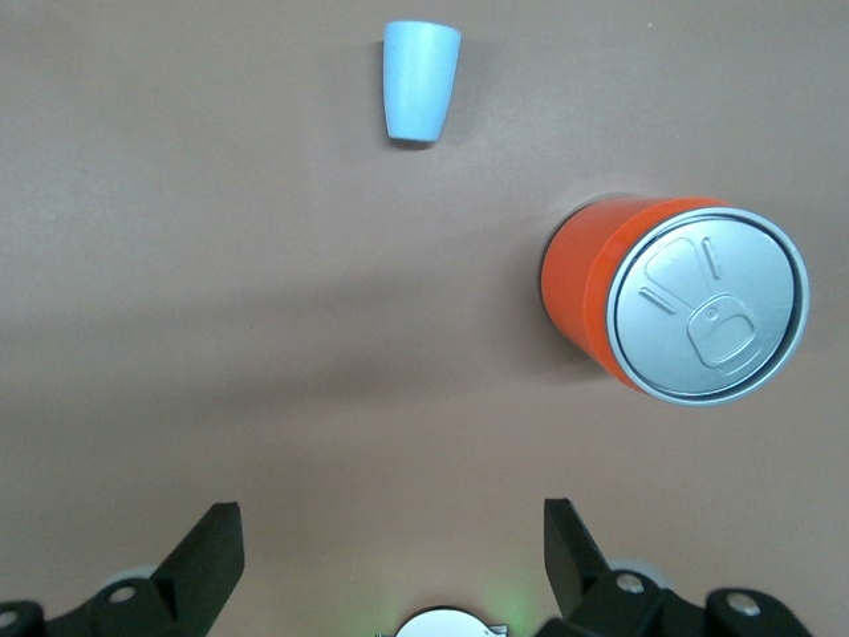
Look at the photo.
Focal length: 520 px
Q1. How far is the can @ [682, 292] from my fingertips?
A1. 34.6 cm.

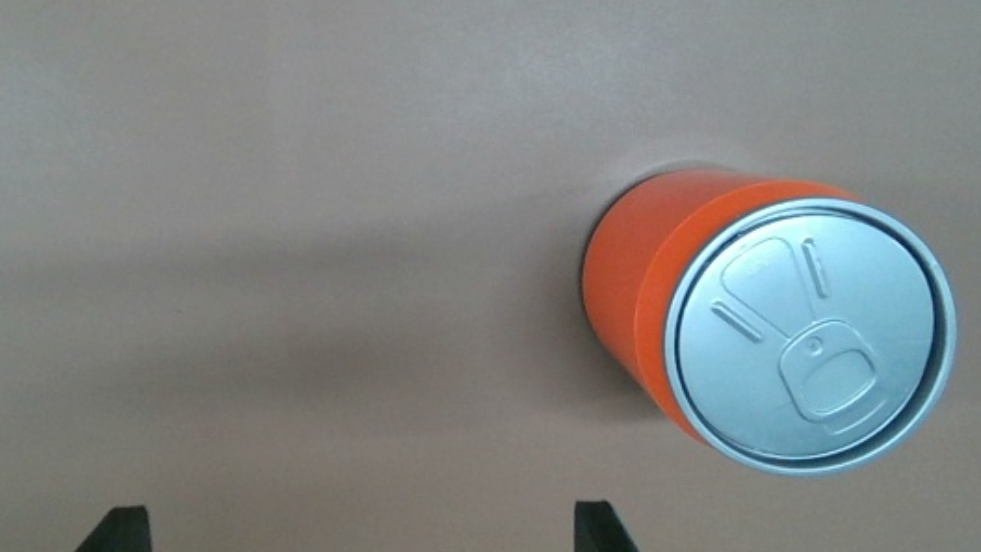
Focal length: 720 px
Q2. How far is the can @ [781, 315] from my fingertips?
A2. 34.2 cm.

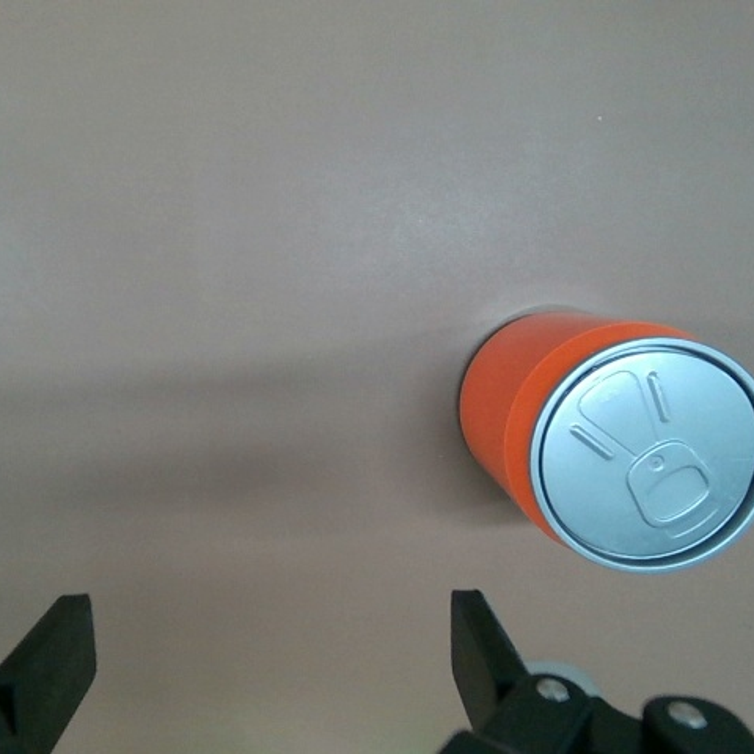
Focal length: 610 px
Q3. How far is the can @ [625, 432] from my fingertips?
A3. 34.0 cm.

